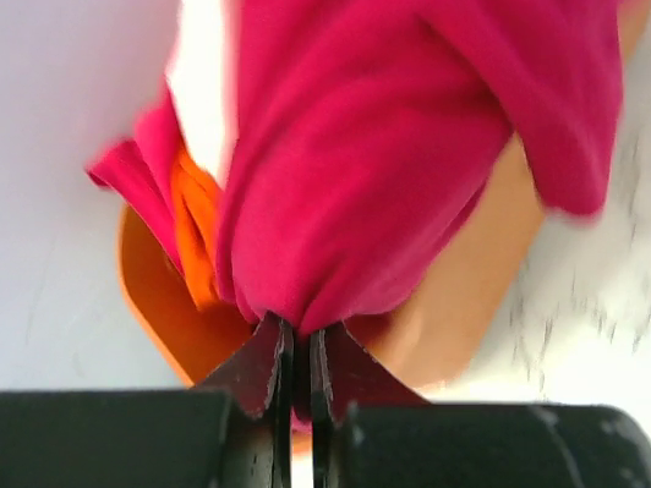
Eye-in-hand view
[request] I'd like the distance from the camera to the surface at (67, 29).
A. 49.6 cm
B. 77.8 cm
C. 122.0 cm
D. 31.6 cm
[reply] D
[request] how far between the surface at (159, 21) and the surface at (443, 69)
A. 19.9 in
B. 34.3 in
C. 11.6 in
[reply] C
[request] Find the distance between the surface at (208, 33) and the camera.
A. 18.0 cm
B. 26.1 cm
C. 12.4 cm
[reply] B
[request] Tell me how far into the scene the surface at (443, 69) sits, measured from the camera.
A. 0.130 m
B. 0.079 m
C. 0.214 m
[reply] A
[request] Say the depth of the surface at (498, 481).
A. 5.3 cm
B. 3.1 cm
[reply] B
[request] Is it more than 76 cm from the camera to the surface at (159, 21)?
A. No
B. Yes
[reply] A
